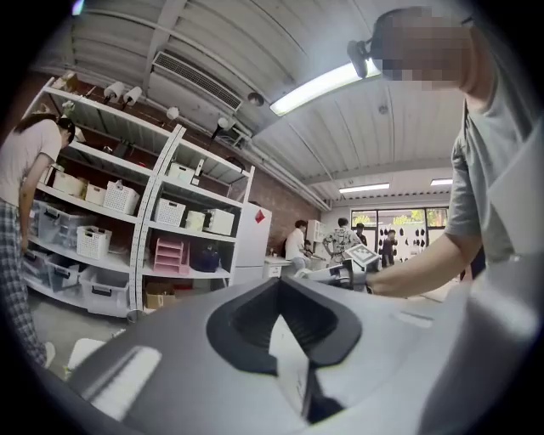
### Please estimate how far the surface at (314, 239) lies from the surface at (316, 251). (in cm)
About 76.1 cm

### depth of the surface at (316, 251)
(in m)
About 4.225 m

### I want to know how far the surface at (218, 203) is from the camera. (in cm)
About 151.6 cm

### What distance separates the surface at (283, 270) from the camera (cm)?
About 267.1 cm

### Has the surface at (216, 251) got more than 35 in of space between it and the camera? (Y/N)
Y

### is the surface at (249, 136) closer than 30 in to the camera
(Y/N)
N

